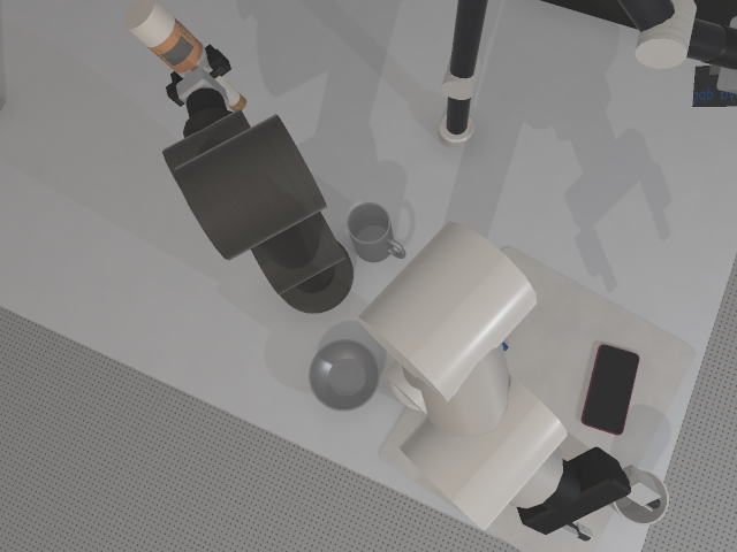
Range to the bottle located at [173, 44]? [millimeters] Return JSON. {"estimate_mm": 931}
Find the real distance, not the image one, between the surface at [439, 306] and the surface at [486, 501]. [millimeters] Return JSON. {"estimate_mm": 159}
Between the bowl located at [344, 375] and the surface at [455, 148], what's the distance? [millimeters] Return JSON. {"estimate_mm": 474}
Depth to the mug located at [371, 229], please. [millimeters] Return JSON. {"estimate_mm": 1185}
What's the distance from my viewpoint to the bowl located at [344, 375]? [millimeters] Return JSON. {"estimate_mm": 1119}
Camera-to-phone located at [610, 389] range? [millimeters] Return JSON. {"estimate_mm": 1066}
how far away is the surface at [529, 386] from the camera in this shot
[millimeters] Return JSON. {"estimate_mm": 1087}
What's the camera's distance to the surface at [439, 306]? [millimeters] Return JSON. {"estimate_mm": 444}
